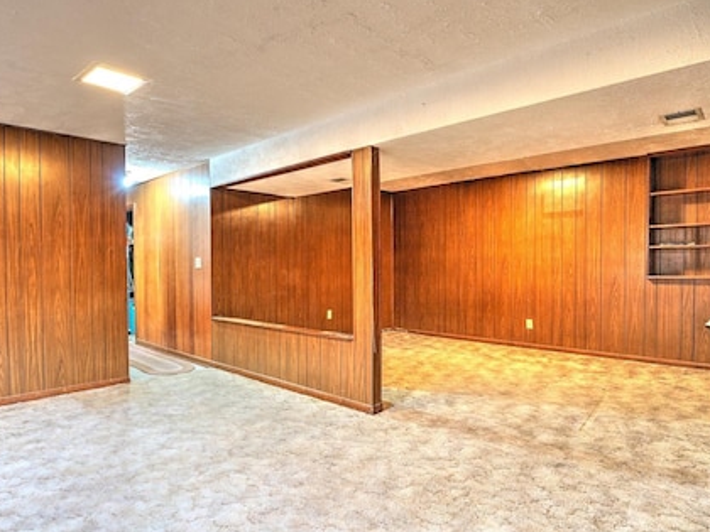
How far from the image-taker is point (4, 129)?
358 centimetres

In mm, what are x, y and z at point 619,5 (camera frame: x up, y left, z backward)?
(1170, -1169, -2322)

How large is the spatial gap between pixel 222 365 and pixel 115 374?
1.10 meters

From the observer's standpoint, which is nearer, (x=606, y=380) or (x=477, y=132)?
(x=477, y=132)

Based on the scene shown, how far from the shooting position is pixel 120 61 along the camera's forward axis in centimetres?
255

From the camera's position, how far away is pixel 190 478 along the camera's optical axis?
2.44m

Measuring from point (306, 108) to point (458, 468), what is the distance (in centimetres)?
259

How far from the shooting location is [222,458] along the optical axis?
271cm

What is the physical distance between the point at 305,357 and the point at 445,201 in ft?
12.6

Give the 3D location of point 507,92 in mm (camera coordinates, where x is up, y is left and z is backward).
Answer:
(1005, -863, -2904)

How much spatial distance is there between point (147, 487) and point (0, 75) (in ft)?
8.27

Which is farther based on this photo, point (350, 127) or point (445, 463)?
point (350, 127)

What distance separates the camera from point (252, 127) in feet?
12.9

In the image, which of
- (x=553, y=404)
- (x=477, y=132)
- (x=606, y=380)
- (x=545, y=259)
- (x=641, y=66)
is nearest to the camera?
(x=641, y=66)

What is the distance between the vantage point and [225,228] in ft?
17.6

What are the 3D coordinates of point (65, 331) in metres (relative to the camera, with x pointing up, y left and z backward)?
(-0.58, 2.55, -3.94)

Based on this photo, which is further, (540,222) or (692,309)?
(540,222)

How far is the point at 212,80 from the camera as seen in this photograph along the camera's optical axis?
2.89 meters

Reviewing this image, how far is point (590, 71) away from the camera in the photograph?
2.62m

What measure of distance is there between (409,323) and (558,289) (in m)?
2.24

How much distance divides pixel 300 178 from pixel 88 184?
2.03 m

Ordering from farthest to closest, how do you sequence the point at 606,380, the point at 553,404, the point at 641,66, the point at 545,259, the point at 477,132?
the point at 545,259, the point at 606,380, the point at 553,404, the point at 477,132, the point at 641,66

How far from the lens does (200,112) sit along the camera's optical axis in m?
3.47
